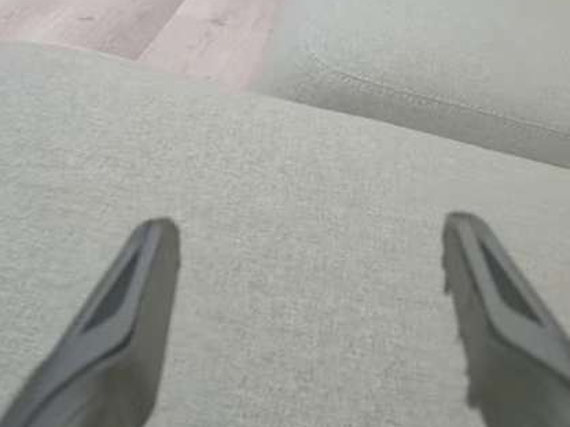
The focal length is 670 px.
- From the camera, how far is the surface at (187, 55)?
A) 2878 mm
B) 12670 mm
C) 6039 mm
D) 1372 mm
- D
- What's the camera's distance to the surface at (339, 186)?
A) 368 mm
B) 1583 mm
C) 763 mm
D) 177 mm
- A
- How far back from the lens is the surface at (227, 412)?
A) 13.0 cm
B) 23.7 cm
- B
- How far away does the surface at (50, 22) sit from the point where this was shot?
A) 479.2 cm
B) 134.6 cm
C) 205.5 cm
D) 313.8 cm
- B
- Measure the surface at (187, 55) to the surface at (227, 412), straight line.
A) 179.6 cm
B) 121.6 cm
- B
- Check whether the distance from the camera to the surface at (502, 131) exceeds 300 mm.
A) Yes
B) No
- A
